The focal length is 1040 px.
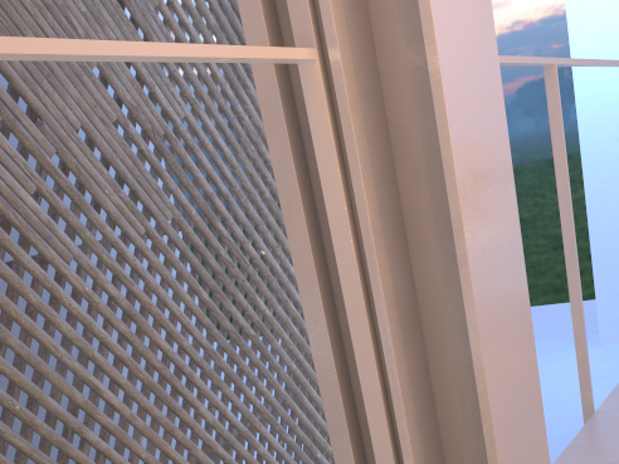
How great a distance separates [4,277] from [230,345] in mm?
1324

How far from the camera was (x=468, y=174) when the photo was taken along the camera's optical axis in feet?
2.89

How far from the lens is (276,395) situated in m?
4.34

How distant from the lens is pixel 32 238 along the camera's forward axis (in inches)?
118

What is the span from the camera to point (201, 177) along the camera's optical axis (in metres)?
3.95

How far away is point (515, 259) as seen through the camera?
38.0 inches

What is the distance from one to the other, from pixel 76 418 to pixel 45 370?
166mm

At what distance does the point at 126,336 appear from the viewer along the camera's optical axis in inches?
130

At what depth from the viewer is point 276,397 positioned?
4335 mm

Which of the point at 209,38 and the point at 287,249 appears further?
the point at 287,249

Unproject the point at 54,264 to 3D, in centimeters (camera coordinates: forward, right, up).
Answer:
(306, -69, -10)

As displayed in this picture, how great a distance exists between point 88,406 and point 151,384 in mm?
355

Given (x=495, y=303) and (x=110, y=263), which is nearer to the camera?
(x=495, y=303)

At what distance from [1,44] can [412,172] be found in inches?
16.9

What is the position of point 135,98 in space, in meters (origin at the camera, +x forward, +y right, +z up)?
(3.65, -0.53, 0.38)

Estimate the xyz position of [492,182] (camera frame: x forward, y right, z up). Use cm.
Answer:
(93, 16, 4)

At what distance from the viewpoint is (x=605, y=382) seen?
7603mm

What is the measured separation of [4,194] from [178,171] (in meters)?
0.95

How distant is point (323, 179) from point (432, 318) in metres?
0.16

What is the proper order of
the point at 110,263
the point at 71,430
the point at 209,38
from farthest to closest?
1. the point at 209,38
2. the point at 110,263
3. the point at 71,430

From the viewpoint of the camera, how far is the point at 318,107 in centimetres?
90

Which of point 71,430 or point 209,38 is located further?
point 209,38

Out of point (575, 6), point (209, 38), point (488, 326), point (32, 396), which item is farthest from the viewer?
point (575, 6)
